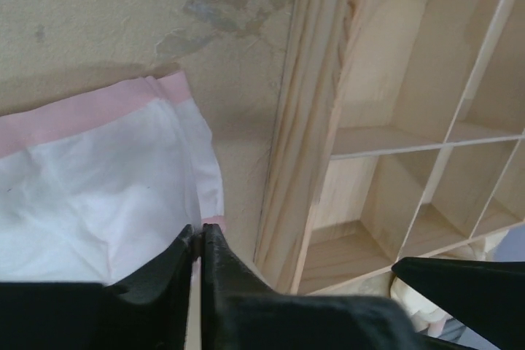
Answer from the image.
Q: If the camera rolled a full turn around its lens axis, which side of the image would the fabric at (57, 189) be on, left or right?
A: left
Q: If someone accidentally deleted half the image and the fabric at (57, 189) survived, which half went, left or right?
A: right
